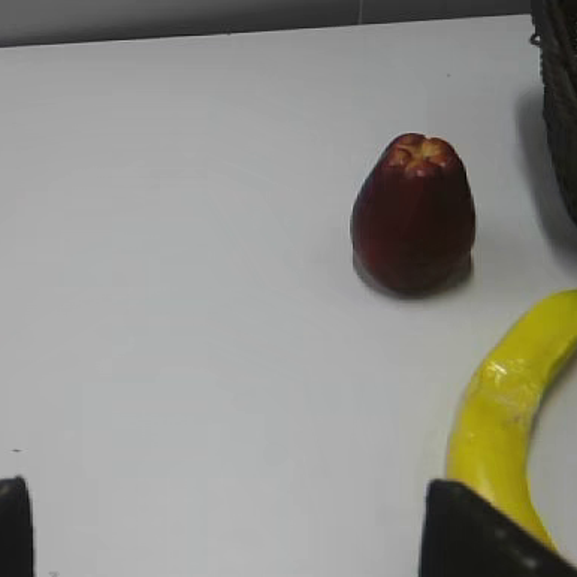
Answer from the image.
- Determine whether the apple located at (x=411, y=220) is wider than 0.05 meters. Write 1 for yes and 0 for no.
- 1
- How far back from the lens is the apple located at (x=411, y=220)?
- 41.5 centimeters
